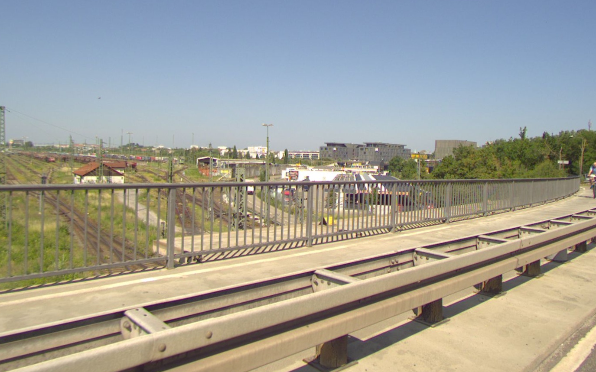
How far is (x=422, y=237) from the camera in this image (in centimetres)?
790

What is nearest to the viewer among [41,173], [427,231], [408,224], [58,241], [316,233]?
[316,233]

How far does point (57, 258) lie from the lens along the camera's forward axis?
34.8 m

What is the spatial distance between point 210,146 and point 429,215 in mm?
55328

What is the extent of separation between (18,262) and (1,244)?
917 centimetres

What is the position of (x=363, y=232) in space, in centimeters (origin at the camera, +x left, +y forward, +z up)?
(-121, 803, -81)

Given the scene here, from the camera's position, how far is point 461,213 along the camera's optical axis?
10.5 meters

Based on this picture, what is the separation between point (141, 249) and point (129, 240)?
17.3 ft

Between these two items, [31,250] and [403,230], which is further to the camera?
[31,250]

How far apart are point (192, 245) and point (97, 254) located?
9.54m

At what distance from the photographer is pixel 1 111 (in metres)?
47.1

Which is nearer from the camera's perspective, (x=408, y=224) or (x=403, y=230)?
(x=403, y=230)

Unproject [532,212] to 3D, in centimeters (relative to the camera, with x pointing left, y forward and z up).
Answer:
(-697, 1313, -74)

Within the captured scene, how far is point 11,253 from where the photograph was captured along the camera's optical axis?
35915 mm

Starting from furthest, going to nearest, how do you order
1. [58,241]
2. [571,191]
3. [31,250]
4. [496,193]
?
[58,241]
[31,250]
[571,191]
[496,193]

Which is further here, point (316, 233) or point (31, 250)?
point (31, 250)

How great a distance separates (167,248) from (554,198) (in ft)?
112

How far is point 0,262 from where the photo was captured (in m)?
35.0

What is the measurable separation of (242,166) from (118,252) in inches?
1011

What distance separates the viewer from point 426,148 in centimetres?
3390

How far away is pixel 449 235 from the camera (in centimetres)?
834

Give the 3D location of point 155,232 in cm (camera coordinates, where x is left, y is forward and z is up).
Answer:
(1598, 4795, -499)

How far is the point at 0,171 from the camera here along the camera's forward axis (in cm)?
4796
